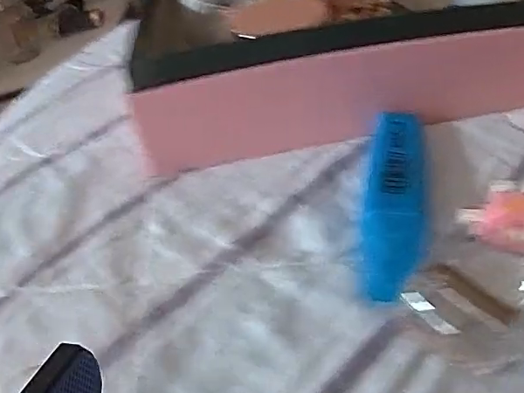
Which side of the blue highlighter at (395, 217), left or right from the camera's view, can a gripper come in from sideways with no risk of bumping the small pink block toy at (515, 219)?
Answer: Left
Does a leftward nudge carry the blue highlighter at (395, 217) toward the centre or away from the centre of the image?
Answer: Toward the centre
